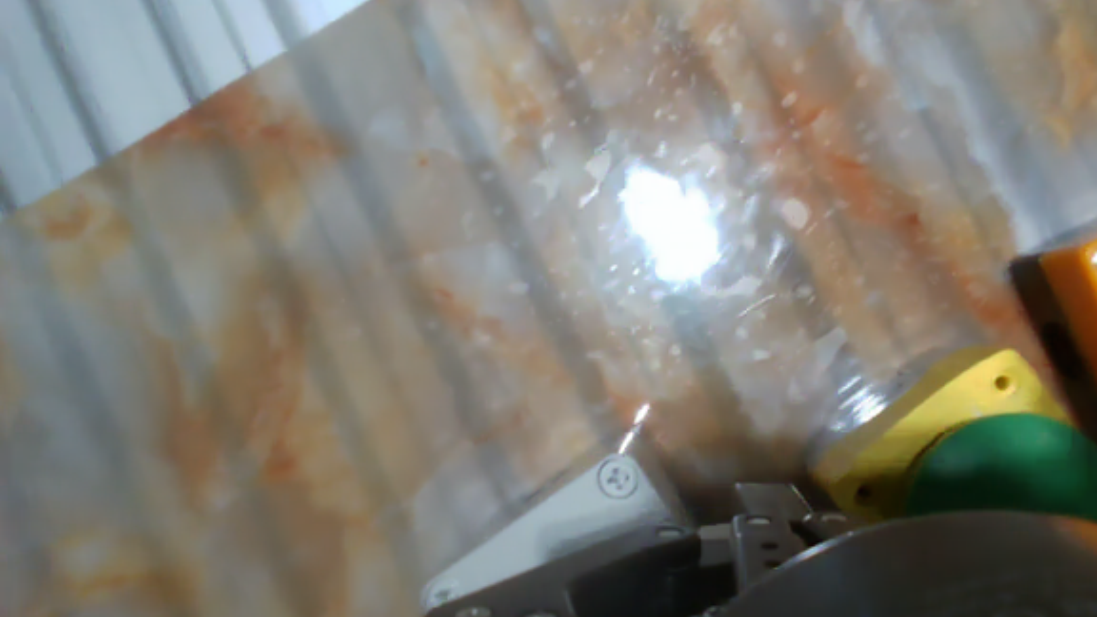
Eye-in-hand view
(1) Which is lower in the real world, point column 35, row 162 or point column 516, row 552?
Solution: point column 35, row 162
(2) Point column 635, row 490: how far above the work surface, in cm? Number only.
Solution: 8.3
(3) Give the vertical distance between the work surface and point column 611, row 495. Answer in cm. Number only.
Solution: 8.3
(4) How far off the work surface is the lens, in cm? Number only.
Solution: 33.2
